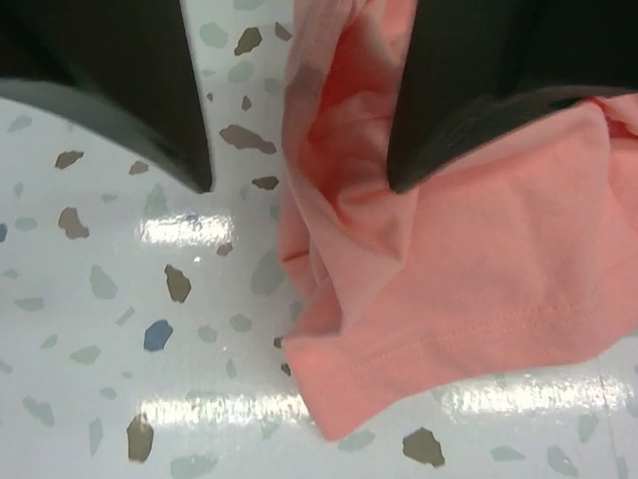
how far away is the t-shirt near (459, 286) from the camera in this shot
Close to 18.5 centimeters.
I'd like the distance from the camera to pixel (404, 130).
Maybe 12.6 centimeters.
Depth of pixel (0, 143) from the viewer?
Its depth is about 22.0 centimeters.
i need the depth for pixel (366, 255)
I'd say 14.6 centimeters.
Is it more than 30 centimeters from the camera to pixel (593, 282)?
no
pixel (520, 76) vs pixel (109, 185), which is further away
Pixel (109, 185) is the farther one.
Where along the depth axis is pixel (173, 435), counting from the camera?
Roughly 19.4 centimeters.
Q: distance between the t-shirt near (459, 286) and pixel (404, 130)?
My estimate is 8.5 centimeters.
